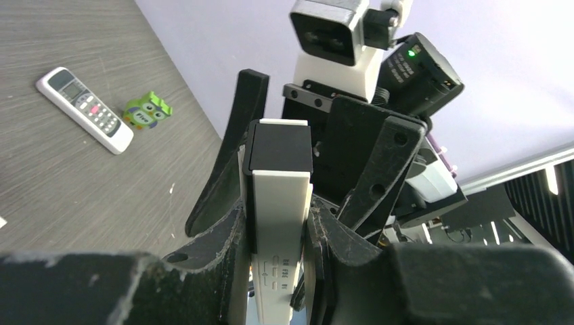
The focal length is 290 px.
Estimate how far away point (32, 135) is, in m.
0.344
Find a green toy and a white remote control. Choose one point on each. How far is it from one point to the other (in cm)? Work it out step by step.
Green toy: at (148, 110), depth ~ 48.2 cm
White remote control: at (58, 84), depth ~ 38.1 cm
Difference in the image plane ~ 7.4 cm
Depth difference = 48.2 - 38.1 = 10.1 cm
Straight-line distance = sqrt(difference in the image plane**2 + depth difference**2) = sqrt(7.4**2 + 10.1**2) = 12.5 cm
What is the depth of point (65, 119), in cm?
39.1
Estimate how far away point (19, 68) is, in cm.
36.0
